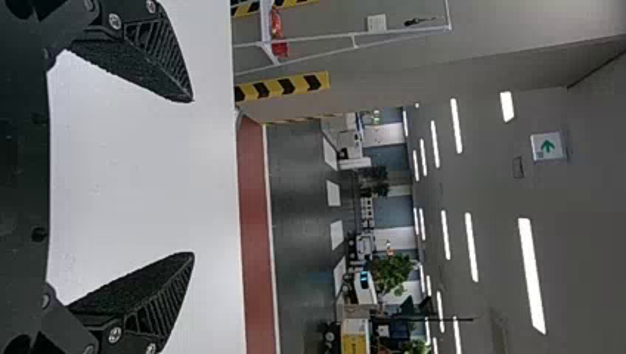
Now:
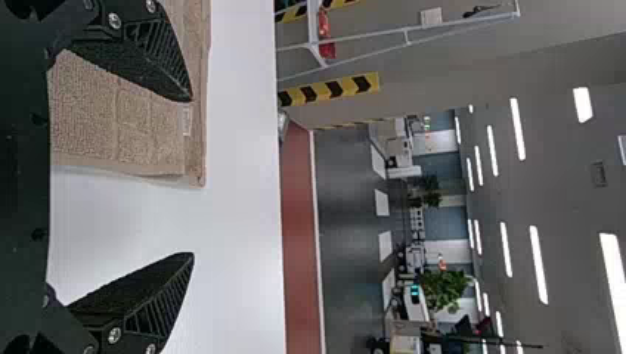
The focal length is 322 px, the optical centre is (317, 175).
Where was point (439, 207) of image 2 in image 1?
[387, 196]
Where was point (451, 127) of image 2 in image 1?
[399, 120]
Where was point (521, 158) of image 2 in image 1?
[459, 151]
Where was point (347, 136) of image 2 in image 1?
[299, 130]
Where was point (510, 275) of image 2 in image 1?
[448, 257]
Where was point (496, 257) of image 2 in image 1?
[437, 242]
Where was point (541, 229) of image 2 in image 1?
[474, 216]
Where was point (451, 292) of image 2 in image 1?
[397, 276]
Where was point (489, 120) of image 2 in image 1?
[432, 115]
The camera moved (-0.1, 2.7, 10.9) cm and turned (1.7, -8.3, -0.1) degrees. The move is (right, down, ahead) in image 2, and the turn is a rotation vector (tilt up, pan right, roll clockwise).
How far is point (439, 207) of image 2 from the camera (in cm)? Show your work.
In image 1: (387, 196)
Lens distortion: small
Without the rotation = (387, 196) rotated by (-1.7, 8.3, 0.1) degrees = (438, 207)
Shift in x = 438 − 439 = -1 px, too small to triangulate
Depth by eye ≈ 1173.6 cm
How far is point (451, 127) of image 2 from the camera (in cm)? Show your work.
In image 1: (399, 120)
Lens distortion: small
Without the rotation = (399, 120) rotated by (-1.7, 8.3, 0.1) degrees = (451, 128)
Shift in y = 128 − 127 = 1 px, too small to triangulate
Depth by eye ≈ 1146.1 cm
